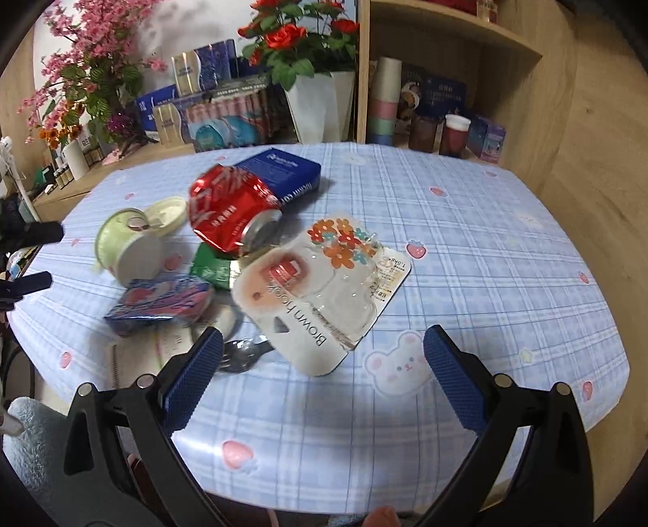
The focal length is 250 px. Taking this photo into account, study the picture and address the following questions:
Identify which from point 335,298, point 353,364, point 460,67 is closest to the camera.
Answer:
point 353,364

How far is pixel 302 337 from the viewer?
0.20m

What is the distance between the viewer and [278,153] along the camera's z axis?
376 mm

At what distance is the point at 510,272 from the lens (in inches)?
9.97

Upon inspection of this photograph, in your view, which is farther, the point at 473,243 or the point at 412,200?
the point at 412,200

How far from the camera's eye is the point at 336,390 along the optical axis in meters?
0.18

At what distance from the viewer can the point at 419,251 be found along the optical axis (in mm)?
280

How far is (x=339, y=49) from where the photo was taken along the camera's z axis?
14.59 inches

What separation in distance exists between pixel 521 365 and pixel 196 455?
11.83 inches

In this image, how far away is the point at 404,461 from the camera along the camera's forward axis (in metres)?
0.13

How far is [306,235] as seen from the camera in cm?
24.6

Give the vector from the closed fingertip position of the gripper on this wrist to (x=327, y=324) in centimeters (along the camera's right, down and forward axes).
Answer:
(0.1, 1.7, 7.4)

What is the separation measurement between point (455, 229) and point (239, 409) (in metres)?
0.33

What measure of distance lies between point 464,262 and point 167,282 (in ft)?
1.11

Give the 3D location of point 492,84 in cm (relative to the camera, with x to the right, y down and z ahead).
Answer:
(51.2, -53.6, 48.6)

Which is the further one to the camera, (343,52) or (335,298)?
(343,52)

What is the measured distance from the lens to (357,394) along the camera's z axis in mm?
173

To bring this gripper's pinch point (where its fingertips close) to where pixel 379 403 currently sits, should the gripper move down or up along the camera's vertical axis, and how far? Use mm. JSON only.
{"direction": "down", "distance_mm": 74}

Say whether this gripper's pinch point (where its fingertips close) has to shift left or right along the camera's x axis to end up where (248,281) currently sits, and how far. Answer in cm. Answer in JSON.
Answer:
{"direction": "left", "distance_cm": 6.3}

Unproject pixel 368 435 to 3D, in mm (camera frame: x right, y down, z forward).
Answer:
(32, 129, 149)

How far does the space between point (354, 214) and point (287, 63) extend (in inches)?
13.31

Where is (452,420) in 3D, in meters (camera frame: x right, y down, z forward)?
(0.102, 0.128, 0.149)

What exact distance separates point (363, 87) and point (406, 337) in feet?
1.53

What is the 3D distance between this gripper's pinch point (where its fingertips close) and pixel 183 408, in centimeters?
8.3

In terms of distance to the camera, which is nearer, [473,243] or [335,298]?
[335,298]

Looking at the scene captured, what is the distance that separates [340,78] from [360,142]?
15.4 cm

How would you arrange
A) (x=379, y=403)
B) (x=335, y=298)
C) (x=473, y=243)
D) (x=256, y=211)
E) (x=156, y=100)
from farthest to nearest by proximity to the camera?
(x=156, y=100) > (x=473, y=243) > (x=256, y=211) > (x=335, y=298) > (x=379, y=403)
